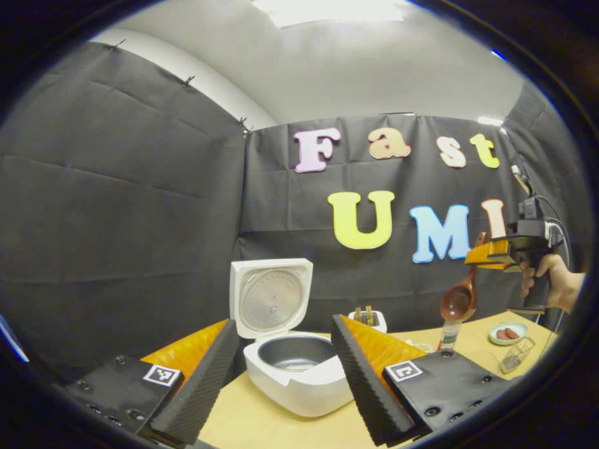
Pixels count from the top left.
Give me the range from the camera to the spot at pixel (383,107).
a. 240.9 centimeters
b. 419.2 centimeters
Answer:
a
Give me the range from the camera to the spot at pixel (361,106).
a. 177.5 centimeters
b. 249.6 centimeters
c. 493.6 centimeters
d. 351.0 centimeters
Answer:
b
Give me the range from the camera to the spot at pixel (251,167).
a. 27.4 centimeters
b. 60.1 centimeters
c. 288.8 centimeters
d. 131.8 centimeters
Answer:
d
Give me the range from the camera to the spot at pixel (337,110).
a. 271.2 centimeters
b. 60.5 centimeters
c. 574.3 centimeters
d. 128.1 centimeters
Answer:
a
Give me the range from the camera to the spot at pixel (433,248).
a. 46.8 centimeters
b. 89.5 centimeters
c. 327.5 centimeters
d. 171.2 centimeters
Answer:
b
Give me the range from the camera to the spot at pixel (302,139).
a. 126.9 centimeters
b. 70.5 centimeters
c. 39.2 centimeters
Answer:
a
